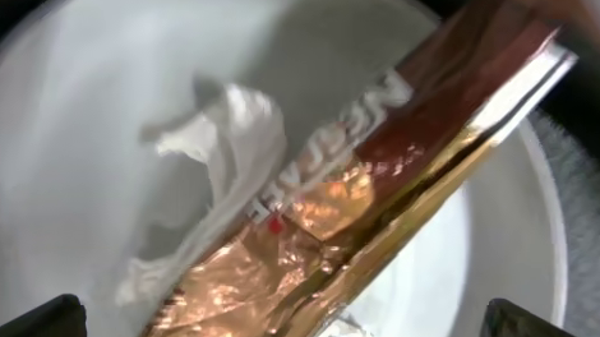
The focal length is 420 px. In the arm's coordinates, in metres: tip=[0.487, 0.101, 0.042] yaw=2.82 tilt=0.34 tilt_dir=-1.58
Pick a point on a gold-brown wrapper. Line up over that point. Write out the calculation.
Gold-brown wrapper: pixel (257, 299)
Going straight down, the gripper lands at: (282, 307)
Offset right in the picture ~ -0.007 m
Offset up in the picture ~ 0.001 m
Picture right, in the arm's axes = (cos(yaw), sin(yaw)) = (cos(2.82), sin(2.82)) = (-0.949, 0.316)
Picture up, in the arm's axes = (-sin(yaw), cos(yaw)) = (-0.316, -0.949)
Move = offset right * picture right + offset up * picture up = -0.007 * (-0.949, 0.316) + 0.001 * (-0.316, -0.949) = (0.006, -0.003) m
Target = tip + move = (0.487, 0.101) + (0.006, -0.003) = (0.493, 0.098) m
Distance to move = sqrt(0.006**2 + (-0.003)**2) = 0.007 m
Already lined up (within 0.02 m)? 0.007 < 0.02, so yes
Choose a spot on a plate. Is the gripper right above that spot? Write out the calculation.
Plate: pixel (266, 18)
Going straight down, the gripper lands at: (282, 307)
Offset right in the picture ~ -0.009 m
Offset up in the picture ~ 0.076 m
Picture right, in the arm's axes = (cos(yaw), sin(yaw)) = (cos(2.82), sin(2.82)) = (-0.949, 0.316)
Picture up, in the arm's axes = (-sin(yaw), cos(yaw)) = (-0.316, -0.949)
Move = offset right * picture right + offset up * picture up = -0.009 * (-0.949, 0.316) + 0.076 * (-0.316, -0.949) = (-0.015, -0.075) m
Target = tip + move = (0.487, 0.101) + (-0.015, -0.075) = (0.472, 0.026) m
Distance to move = sqrt((-0.015)**2 + (-0.075)**2) = 0.076 m
Lined up (within 0.02 m)? 0.076 >= 0.02, so no
